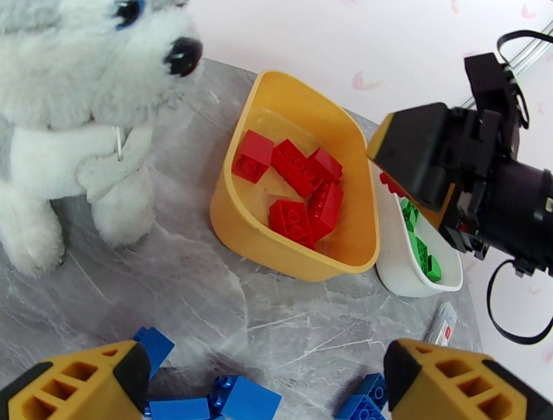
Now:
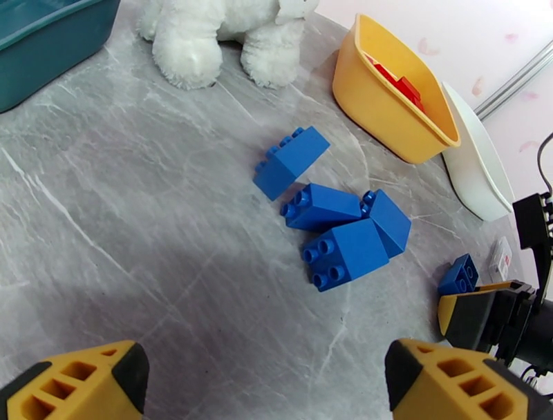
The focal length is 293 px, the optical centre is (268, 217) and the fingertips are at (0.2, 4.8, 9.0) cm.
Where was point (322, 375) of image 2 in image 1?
out of view
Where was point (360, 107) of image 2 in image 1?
[238, 243]
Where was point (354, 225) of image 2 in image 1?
out of view
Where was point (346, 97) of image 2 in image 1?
[221, 230]
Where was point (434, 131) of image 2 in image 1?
[330, 265]
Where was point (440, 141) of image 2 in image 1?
[341, 270]
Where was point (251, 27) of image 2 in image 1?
[82, 193]
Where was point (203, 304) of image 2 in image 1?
out of view
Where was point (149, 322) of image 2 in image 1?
out of view
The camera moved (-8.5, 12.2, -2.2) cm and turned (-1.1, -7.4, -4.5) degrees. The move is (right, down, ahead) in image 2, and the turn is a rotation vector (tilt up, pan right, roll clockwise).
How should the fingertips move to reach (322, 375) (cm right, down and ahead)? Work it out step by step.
Match in image 1: out of view, so can't triangulate
Depth by eye ≈ 15.2 cm
Right of the camera ≈ 3.2 cm
Down from the camera ≈ 9.4 cm
Offset = (right, down, depth) - fingertips = (3.2, 9.4, 15.2) - (0.2, 4.8, 9.0) = (3.0, 4.6, 6.2) cm
Between the fingers? no
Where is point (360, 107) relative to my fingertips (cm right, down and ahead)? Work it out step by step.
Match in image 1: (238, 243)
Lens distortion: too large to triangulate
Depth by eye ≈ 25.8 cm
Right of the camera ≈ 9.0 cm
Down from the camera ≈ -10.6 cm
Offset = (right, down, depth) - fingertips = (9.0, -10.6, 25.8) - (0.2, 4.8, 9.0) = (8.8, -15.4, 16.8) cm
Between the fingers? no
